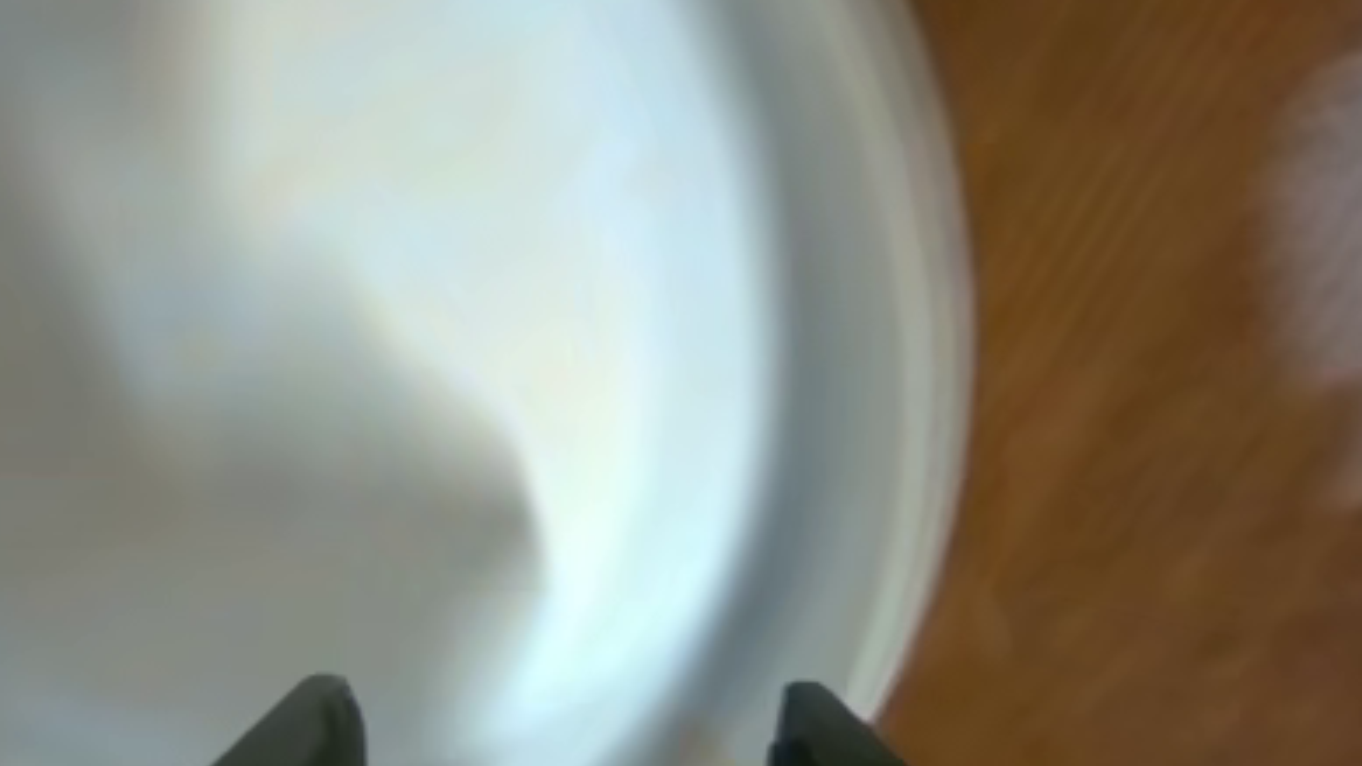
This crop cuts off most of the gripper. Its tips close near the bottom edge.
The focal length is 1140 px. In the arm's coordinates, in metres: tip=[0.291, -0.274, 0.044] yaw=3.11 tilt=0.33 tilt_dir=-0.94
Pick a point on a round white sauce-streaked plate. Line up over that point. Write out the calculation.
Round white sauce-streaked plate: at (211, 243)
Where the gripper would land: (637, 537)
Offset right in the image ≈ -0.054 m
Offset up in the image ≈ 0.035 m
Image right, in the arm's axes = (cos(yaw), sin(yaw)) = (cos(3.11), sin(3.11)) = (-1.000, 0.032)
Image up, in the arm's axes = (-sin(yaw), cos(yaw)) = (-0.032, -1.000)
Move = offset right · image right + offset up · image up = -0.054 · (-1.000, 0.032) + 0.035 · (-0.032, -1.000) = (0.053, -0.037) m
New position = tip + move = (0.291, -0.274) + (0.053, -0.037) = (0.344, -0.311) m
Length of the move = √(0.053² + (-0.037)²) = 0.065 m
Lined up before the move (within 0.02 m)? 0.065 ≥ 0.02, so no
